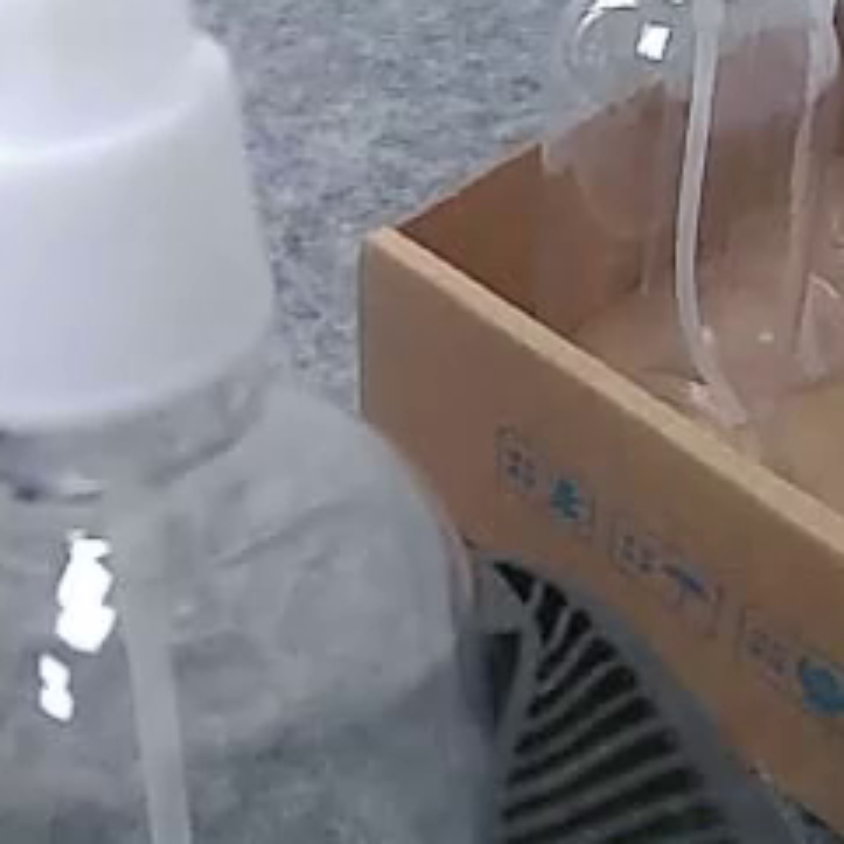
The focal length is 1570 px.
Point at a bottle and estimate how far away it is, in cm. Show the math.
Pixel: (691, 85)
Opposite edges: (563, 24), (825, 11)
Size in pixels = √((825 - 563)² + (24 - 11)²) = 262 px
Real size ≈ 4.0 cm
Depth = focal length · real size / size in pixels = 1570 · 4.0 / 262 = 24.0 cm
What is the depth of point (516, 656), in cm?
11.0
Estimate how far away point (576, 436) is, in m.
0.241
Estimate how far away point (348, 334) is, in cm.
33.3
